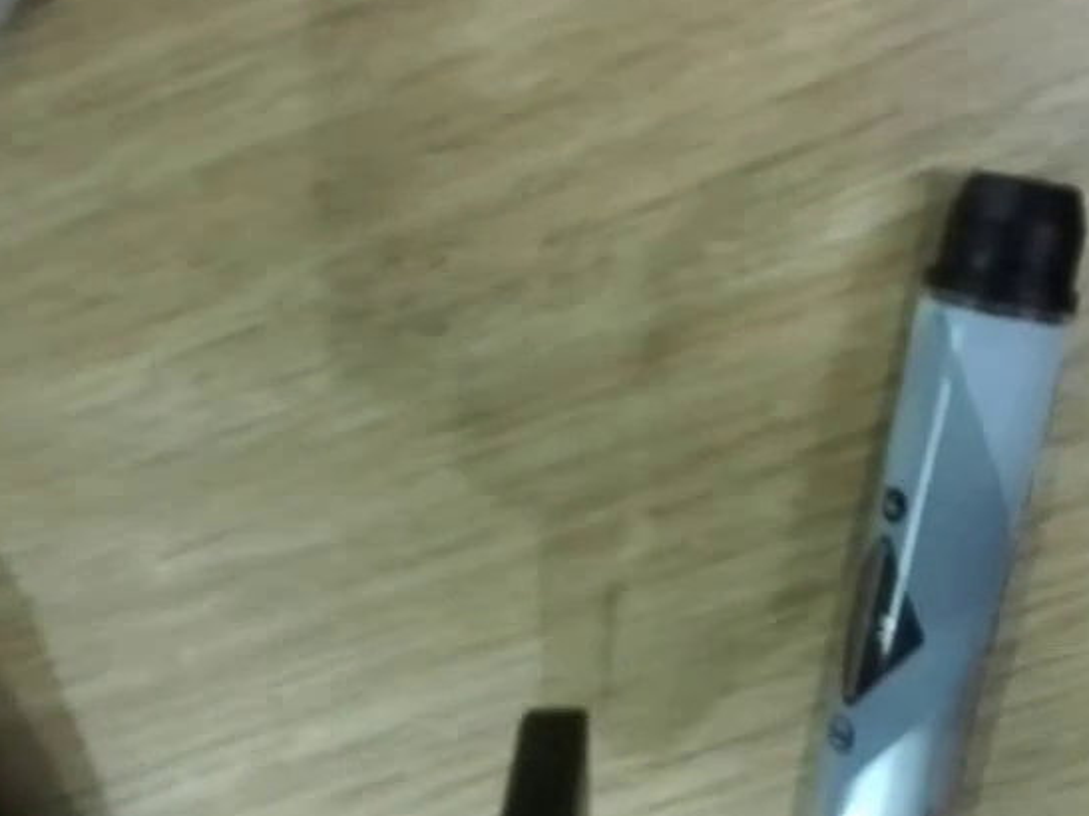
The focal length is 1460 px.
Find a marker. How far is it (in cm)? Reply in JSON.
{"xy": [938, 625], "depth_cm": 15.2}
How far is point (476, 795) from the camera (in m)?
0.17
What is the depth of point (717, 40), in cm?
14.8
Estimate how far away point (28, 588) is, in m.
0.17
